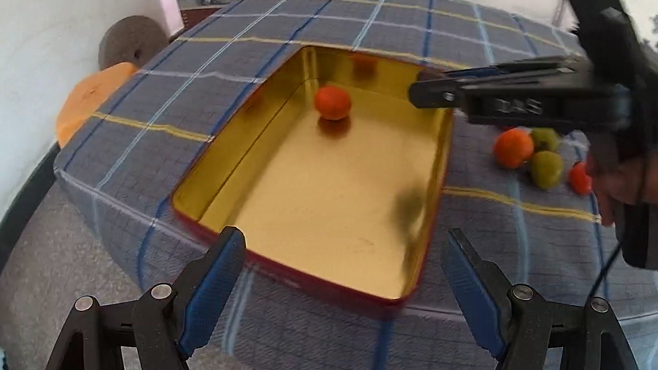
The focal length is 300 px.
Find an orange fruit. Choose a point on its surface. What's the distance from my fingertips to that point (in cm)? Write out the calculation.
Where the fingertips would meet: at (340, 227), depth ~ 13.1 cm
Orange fruit: at (333, 102), depth ~ 28.8 cm
Forward = object depth - fingertip depth = 28.8 - 13.1 = 15.7 cm
Right of the fingertips ~ -0.7 cm
Down from the fingertips ~ -8.1 cm
Total distance = sqrt(forward**2 + right**2 + down**2) = sqrt(15.7**2 + (-0.7)**2 + (-8.1)**2) = 17.7 cm
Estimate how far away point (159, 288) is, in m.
0.069
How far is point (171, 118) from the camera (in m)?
0.321
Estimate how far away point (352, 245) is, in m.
0.217
